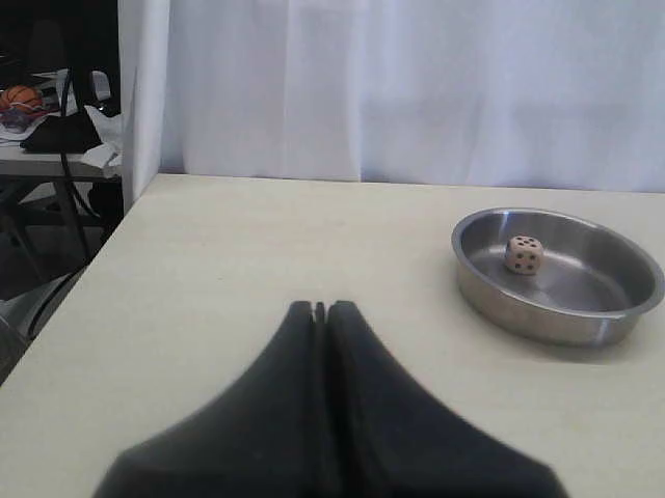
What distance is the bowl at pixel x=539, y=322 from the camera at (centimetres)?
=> The camera is 39.4 cm from the bowl at pixel x=539, y=322.
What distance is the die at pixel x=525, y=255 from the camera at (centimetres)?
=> The camera is 48.7 cm from the die at pixel x=525, y=255.
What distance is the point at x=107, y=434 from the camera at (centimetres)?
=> The camera is 33.9 cm from the point at x=107, y=434.
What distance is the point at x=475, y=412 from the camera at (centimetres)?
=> The camera is 35.1 cm from the point at x=475, y=412.
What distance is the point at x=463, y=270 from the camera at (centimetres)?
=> The camera is 44.9 cm from the point at x=463, y=270.
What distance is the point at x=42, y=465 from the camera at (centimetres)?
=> The camera is 31.7 cm from the point at x=42, y=465.
